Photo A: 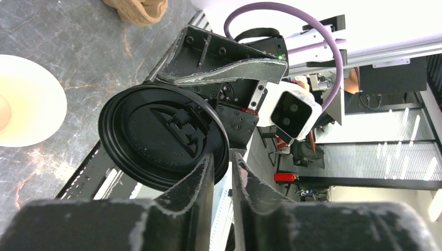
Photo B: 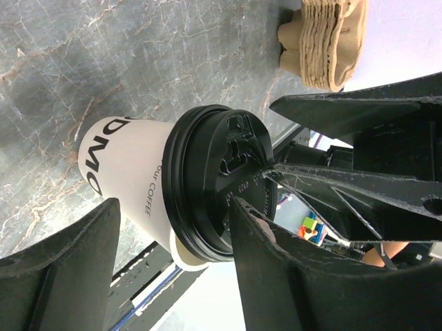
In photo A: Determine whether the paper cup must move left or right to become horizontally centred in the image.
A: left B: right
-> B
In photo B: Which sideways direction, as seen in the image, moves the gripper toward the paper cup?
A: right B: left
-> B
